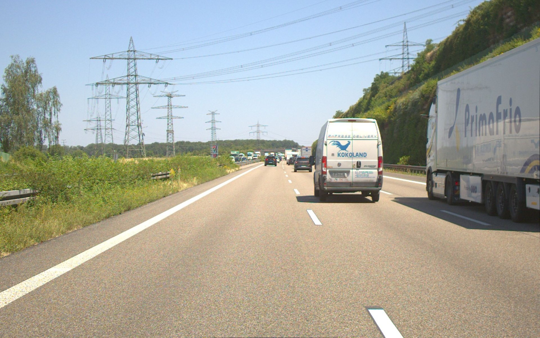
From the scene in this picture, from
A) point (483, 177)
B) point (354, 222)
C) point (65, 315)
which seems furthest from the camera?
point (483, 177)

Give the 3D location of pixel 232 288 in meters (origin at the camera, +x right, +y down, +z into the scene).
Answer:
(-0.42, 1.41, 11.09)

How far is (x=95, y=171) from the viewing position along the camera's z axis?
28421 mm

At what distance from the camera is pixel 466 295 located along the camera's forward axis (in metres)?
10.6

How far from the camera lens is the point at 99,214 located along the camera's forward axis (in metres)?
22.2

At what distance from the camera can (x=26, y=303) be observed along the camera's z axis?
9946 millimetres

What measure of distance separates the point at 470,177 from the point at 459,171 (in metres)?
3.61

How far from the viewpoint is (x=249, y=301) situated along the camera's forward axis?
10.1 meters

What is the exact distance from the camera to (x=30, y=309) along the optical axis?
9606 mm

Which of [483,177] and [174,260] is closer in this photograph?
[174,260]

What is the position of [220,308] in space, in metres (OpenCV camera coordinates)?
(-0.48, 1.42, 9.60)

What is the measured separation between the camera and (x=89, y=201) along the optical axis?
2360 centimetres

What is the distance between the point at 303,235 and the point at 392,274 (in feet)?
19.9

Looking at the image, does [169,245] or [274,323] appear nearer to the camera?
[274,323]

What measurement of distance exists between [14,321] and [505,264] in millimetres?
7464

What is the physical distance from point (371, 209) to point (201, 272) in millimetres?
14766

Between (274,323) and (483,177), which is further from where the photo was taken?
(483,177)

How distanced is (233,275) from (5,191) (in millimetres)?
8411

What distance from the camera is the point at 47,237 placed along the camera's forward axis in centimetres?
1694

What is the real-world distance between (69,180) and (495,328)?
1751 cm

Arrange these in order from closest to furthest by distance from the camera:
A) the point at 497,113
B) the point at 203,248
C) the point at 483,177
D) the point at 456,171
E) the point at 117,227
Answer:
the point at 203,248
the point at 117,227
the point at 497,113
the point at 483,177
the point at 456,171

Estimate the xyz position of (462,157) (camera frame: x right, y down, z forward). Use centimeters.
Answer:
(591, -24, 2927)

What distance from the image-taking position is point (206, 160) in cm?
6369
